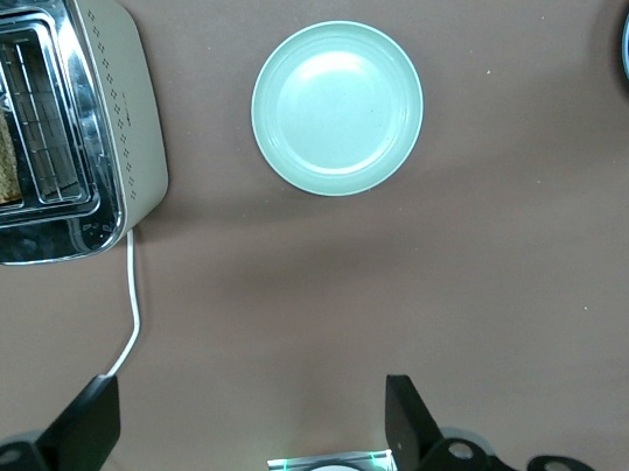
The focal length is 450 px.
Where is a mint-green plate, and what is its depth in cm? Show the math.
Position in the image: (337, 92)
Endpoints: (337, 21), (337, 195)
Size in pixels = 195 - 21 = 174 px
Actual size ≈ 19.9 cm
Distance from the camera = focal length × actual size / size in pixels = 450 × 19.9 / 174 = 51.5 cm
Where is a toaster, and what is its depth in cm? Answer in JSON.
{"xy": [54, 46], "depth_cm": 35.5}
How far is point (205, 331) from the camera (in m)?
0.623
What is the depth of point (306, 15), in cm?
51.9
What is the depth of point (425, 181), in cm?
57.0
